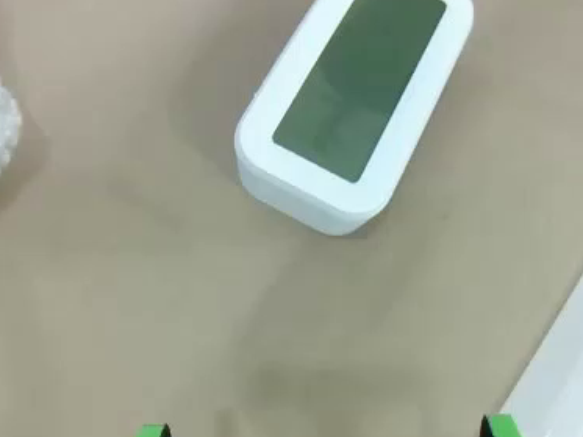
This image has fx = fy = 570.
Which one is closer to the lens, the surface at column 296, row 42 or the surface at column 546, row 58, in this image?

the surface at column 296, row 42

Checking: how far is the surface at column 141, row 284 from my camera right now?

10.2 inches

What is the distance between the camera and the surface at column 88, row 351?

9.8 inches

